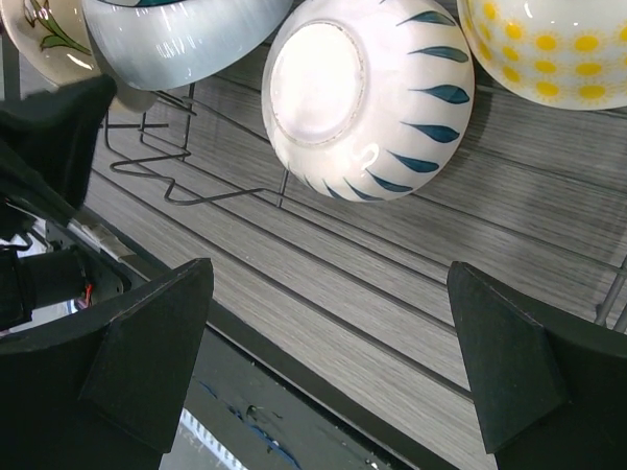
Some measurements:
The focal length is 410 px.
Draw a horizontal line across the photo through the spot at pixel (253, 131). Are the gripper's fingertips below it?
Yes
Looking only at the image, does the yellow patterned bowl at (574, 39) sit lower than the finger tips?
No
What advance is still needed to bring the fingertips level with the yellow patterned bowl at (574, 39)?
4.6 cm
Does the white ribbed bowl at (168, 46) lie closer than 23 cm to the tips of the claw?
Yes
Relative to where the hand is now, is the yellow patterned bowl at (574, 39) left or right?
Right
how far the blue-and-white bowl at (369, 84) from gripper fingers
7.8 cm
